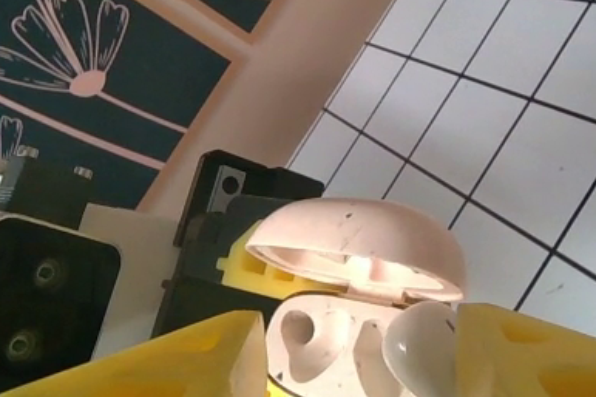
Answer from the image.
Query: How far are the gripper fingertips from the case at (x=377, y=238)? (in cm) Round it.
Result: 2 cm
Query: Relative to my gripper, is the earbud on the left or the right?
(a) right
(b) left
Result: a
